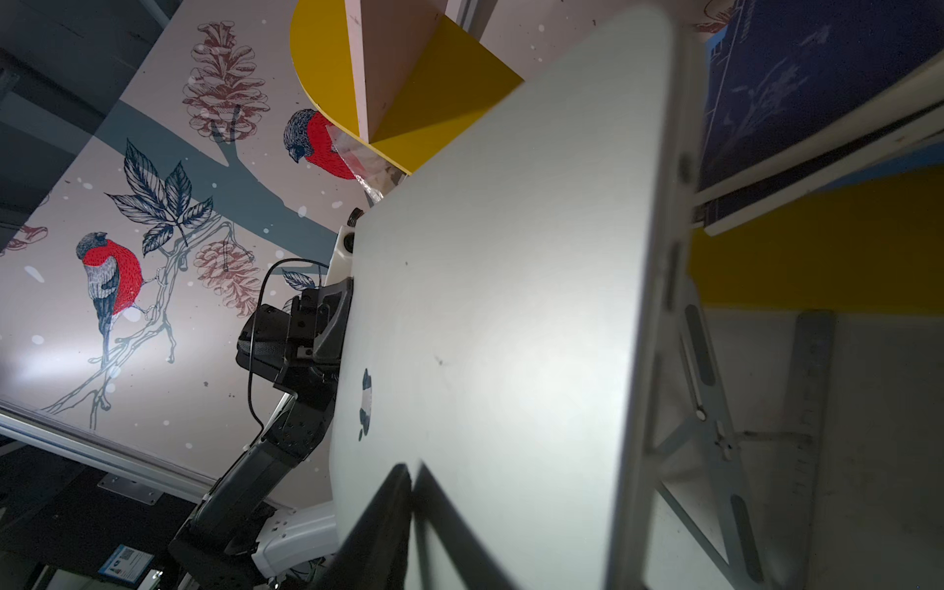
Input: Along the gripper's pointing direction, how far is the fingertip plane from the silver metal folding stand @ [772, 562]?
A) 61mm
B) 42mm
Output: A
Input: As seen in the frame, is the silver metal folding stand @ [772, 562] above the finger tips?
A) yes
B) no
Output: B
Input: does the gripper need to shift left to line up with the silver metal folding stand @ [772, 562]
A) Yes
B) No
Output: B
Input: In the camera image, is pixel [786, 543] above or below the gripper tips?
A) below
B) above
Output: A
